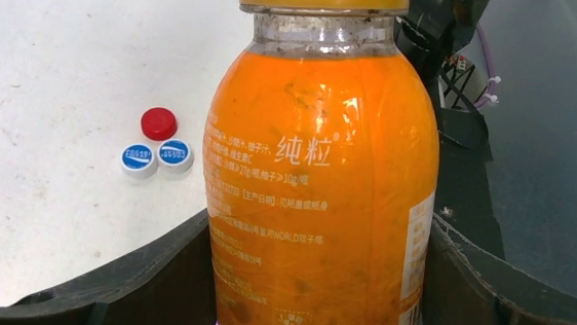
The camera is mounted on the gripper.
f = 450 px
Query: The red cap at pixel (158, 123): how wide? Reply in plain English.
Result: About 3.2 centimetres.
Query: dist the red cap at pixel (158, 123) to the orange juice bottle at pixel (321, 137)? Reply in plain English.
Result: About 36.4 centimetres apart.
